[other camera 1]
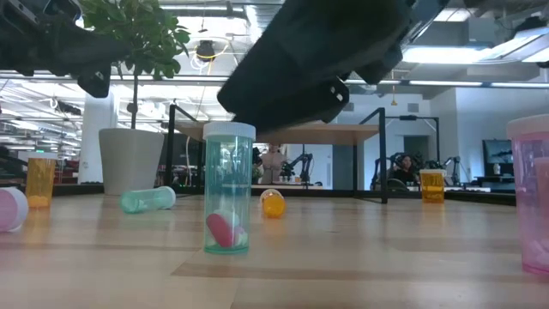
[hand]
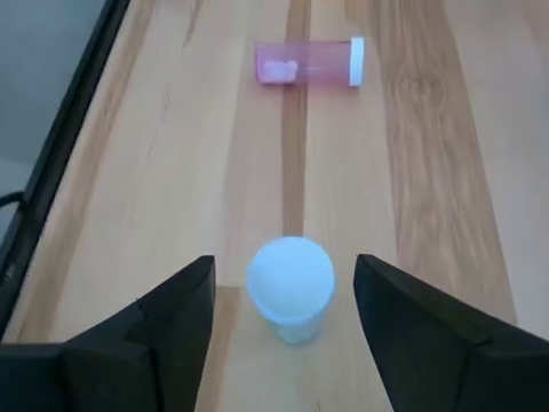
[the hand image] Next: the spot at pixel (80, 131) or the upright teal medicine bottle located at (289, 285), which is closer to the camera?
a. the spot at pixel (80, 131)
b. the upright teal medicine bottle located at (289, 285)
b.
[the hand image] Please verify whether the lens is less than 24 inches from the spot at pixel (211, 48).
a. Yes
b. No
a.
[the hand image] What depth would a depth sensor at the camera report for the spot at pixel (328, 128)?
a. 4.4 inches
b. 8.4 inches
b.
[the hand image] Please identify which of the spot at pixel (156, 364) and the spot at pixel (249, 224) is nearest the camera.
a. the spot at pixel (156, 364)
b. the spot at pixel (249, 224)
a.
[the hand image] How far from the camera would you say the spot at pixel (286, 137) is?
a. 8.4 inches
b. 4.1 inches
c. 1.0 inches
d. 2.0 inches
a.
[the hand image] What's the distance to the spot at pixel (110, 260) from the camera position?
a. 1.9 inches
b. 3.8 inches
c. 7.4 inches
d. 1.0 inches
c.
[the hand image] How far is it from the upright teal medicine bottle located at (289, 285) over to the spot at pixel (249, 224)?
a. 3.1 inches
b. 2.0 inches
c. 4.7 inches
a.
